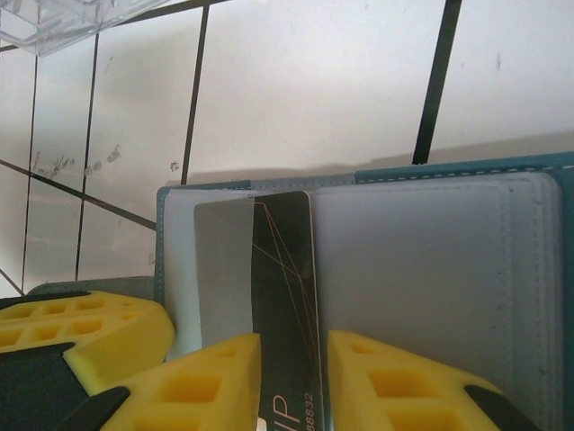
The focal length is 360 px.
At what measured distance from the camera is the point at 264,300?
0.109 meters

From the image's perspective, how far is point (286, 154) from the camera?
0.121 meters

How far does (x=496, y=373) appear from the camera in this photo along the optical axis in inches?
2.71

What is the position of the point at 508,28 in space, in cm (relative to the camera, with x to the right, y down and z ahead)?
(5.1, -4.3, 8.1)

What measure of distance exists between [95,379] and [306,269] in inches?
3.02

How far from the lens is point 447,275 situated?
0.237 ft

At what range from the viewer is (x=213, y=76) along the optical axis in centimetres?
14.3

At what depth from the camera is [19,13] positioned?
0.276m

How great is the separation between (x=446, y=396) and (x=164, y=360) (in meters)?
0.120

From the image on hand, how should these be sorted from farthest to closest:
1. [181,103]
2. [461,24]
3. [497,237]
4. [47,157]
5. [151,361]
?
[47,157], [181,103], [151,361], [461,24], [497,237]

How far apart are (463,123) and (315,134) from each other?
0.044 m

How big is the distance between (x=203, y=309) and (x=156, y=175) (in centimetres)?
7.3

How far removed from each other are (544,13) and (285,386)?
11.3 centimetres

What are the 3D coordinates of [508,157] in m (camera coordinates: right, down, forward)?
(0.051, -0.013, 0.081)

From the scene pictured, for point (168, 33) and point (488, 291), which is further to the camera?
point (168, 33)

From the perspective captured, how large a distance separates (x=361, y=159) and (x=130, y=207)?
0.131 metres

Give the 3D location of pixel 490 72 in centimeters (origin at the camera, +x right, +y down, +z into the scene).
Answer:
(4.8, -3.4, 8.3)

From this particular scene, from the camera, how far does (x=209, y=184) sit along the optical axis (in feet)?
0.463

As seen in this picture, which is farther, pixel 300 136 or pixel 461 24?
pixel 300 136

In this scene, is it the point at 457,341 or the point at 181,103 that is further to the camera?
the point at 181,103

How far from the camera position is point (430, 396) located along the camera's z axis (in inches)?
2.46

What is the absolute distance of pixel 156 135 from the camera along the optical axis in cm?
16.9

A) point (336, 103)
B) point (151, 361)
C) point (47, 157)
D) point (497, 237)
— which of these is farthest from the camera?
point (47, 157)
